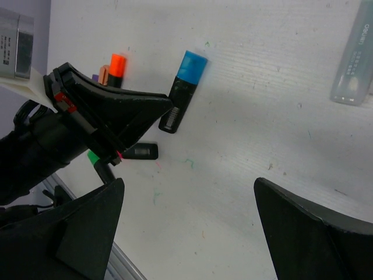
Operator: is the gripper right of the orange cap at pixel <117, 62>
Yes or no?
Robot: yes
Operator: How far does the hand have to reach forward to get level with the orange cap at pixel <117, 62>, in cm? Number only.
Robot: 25.5
